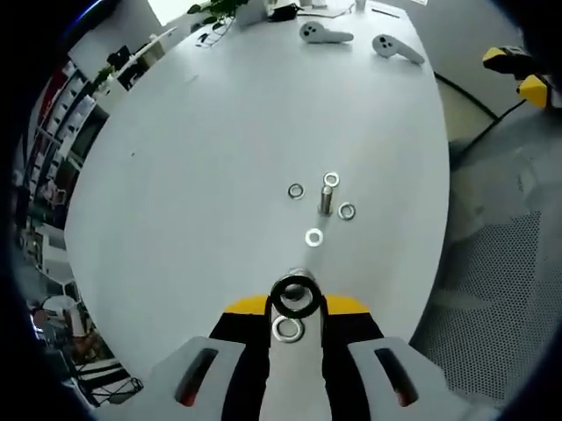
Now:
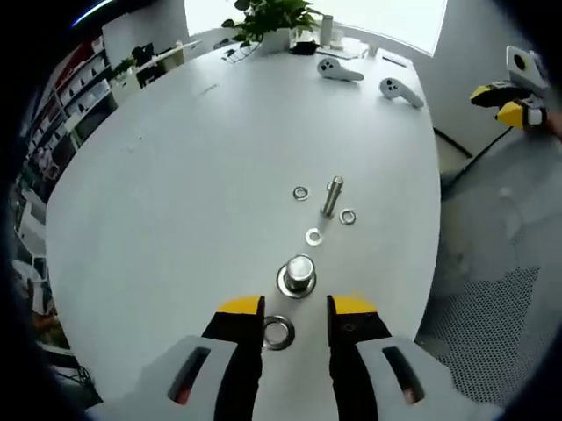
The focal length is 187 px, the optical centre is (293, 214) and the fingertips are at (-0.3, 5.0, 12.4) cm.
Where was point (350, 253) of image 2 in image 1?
[351, 249]
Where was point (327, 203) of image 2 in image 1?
[323, 204]
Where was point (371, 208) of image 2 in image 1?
[371, 198]
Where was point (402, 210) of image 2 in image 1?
[405, 194]
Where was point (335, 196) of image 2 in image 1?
[329, 200]
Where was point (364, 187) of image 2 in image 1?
[363, 174]
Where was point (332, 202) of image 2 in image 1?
[327, 204]
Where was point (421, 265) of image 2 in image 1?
[426, 248]
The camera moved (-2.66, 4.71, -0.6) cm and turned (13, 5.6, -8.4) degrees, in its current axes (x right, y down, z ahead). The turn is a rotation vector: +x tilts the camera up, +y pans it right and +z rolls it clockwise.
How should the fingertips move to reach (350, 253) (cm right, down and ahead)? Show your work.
Same point in image 1: (351, 249)
Lens distortion: small
With the camera's turn undone = (351, 249) rotated by (-13, -5.6, 8.4) degrees = (326, 302)
Disparity in y = 302 - 253 = 49 px
Pixels from centre = 302 - 214 = 88 px
Depth = (focal length · move down - pixels from centre · move ahead) / disparity = (187 · 4.71 - 88 · (-0.6)) / 49 = (880.77 - (-52.8)) / 49 = 933.57 / 49 = 19.1 cm
Right of the camera ≈ 6.2 cm
Down from the camera ≈ 4.2 cm
From the fingertips = (right, down, depth) - fingertips = (6.2, 4.2, 19.1) - (-0.3, 5.0, 12.4) = (6.5, -0.8, 6.7) cm
Would the fingertips close on that exact spot? no
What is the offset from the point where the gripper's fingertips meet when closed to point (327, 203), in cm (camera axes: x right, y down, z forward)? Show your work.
Same point in image 1: (323, 204)
Lens distortion: small
With the camera's turn undone = (323, 204) rotated by (-13, -5.6, 8.4) degrees = (303, 250)
Disparity in y = 250 - 203 = 47 px
Pixels from centre = 250 - 214 = 36 px
Depth = (focal length · move down - pixels from centre · move ahead) / disparity = (187 · 4.71 - 36 · (-0.6)) / 47 = (880.77 - (-21.6)) / 47 = 902.37 / 47 = 19.2 cm
Right of the camera = (x - centre x) · depth / focal length = (327 - 293) · 19.2 / 187 = 3.5 cm
Down from the camera = (y - centre y) · depth / focal length = (203 - 214) · 19.2 / 187 = -1.1 cm
From the fingertips = (right, down, depth) - fingertips = (3.5, -1.1, 19.2) - (-0.3, 5.0, 12.4) = (3.8, -6.1, 6.8) cm
Would the fingertips close on that exact spot? no
